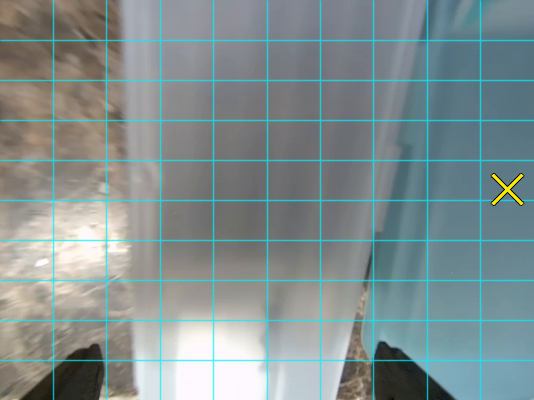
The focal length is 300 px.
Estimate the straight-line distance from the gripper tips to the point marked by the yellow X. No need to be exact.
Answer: 10 cm.
